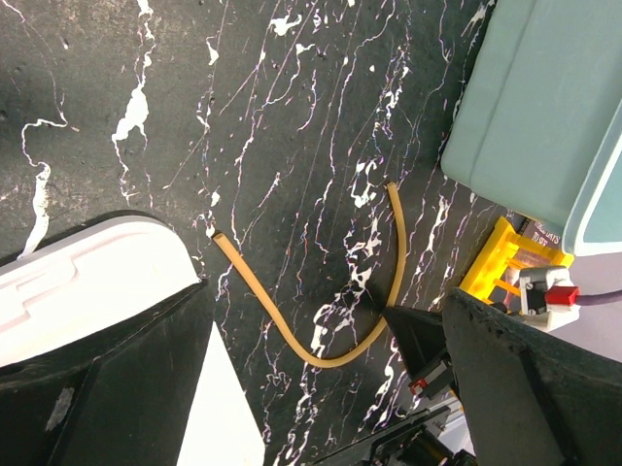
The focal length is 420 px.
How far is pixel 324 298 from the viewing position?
1.214 feet

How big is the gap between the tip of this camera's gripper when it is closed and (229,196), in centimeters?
13.9

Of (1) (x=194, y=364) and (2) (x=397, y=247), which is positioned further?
(2) (x=397, y=247)

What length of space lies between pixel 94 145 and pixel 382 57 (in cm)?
20.1

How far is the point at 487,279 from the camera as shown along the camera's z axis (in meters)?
0.548

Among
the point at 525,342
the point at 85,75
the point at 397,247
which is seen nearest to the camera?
the point at 525,342

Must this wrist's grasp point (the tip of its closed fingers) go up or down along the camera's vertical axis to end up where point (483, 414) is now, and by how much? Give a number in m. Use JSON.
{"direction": "down", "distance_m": 0.027}

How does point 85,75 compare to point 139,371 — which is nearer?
point 139,371

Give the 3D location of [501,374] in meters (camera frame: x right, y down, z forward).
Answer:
(0.043, 0.032, 0.092)

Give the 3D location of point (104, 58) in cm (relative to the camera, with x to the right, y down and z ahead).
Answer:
(-9.5, -8.1, 19.8)

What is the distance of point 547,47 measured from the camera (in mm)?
311

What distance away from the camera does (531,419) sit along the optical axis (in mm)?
78

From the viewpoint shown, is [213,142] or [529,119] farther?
[529,119]

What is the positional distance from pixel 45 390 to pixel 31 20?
176 mm

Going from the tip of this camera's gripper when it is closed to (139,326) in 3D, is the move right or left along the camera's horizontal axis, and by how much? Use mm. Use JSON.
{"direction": "left", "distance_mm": 45}

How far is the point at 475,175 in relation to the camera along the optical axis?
1.173ft

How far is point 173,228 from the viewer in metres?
0.254

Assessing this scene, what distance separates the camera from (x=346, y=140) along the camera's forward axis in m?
0.313

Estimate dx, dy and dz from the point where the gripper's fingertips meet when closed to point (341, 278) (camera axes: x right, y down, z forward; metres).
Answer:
(0.023, 0.021, 0.225)

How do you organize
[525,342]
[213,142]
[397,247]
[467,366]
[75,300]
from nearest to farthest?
[525,342], [467,366], [75,300], [213,142], [397,247]

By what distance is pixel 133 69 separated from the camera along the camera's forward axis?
0.208m

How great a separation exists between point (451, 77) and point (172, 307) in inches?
13.08

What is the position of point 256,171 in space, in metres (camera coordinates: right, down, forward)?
(-0.035, -0.040, 0.275)

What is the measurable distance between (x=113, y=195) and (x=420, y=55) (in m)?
0.246

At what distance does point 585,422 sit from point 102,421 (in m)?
0.083

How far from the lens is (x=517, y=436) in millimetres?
84

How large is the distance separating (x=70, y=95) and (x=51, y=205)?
0.175 ft
